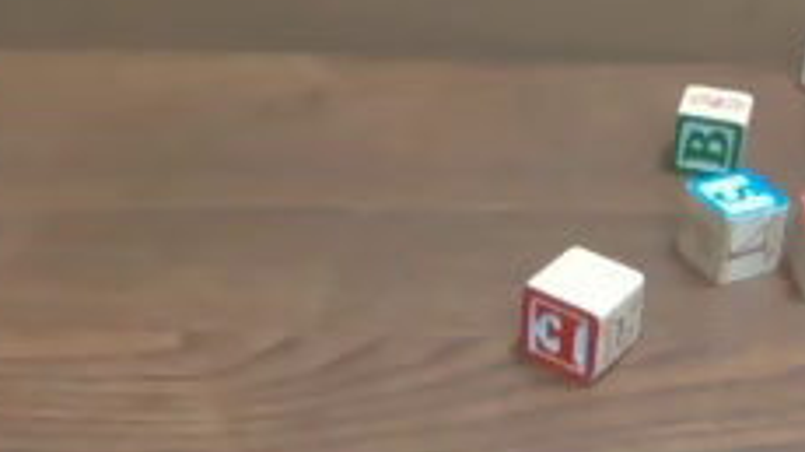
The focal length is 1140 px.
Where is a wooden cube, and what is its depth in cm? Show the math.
Location: (586, 292)
Opposite edges: (557, 366), (605, 261)
Apparent size = √((605 − 557)² + (366 − 261)²) = 115 px
Physical size ≈ 3.9 cm
Depth = focal length × physical size ÷ apparent size = 1140 × 3.9 ÷ 115 = 38.7 cm
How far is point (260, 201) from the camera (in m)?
0.482
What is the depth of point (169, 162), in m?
0.511
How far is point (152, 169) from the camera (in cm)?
50.4
